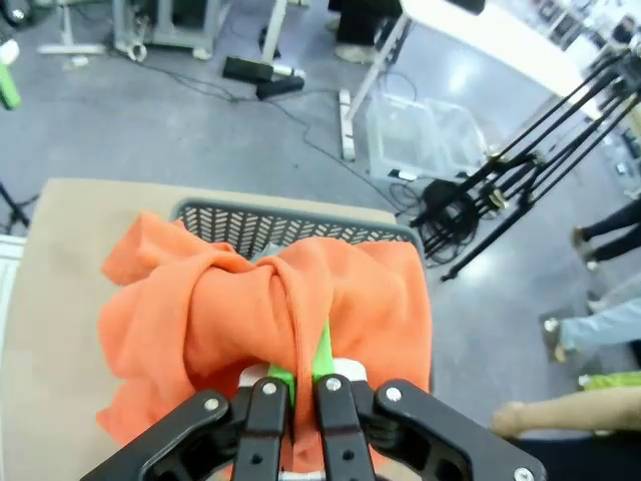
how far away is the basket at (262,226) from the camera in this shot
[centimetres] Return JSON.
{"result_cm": 44.1}
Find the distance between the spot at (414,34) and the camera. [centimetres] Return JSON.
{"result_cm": 267.7}
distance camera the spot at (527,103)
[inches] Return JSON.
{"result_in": 111.7}
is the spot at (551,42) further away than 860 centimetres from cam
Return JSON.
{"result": false}
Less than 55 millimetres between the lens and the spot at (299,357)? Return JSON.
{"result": false}
